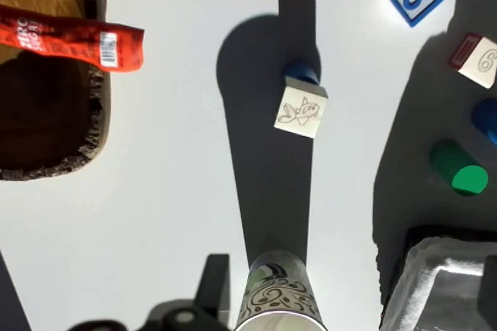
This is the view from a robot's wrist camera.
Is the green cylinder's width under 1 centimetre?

No.

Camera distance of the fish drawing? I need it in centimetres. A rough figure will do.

32 centimetres or so.

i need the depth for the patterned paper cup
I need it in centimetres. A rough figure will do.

Roughly 40 centimetres from the viewpoint.

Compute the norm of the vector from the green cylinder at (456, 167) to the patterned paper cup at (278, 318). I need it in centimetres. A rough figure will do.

I'd say 19 centimetres.

